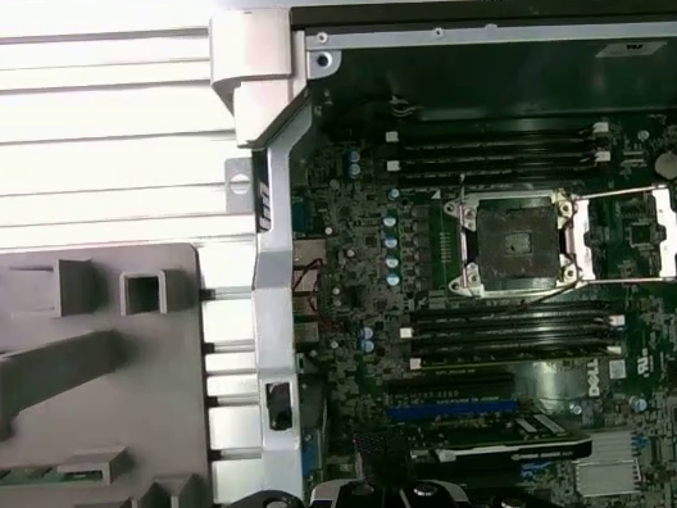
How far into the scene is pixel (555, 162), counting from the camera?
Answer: 0.36 meters or so.
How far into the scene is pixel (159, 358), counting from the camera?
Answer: 0.38 meters or so.
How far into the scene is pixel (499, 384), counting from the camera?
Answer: 0.36 meters or so.
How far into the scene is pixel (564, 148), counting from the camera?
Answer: 0.36 meters or so.
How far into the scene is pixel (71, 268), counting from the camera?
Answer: 0.35 meters or so.
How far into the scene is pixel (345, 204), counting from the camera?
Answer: 0.36 meters or so.
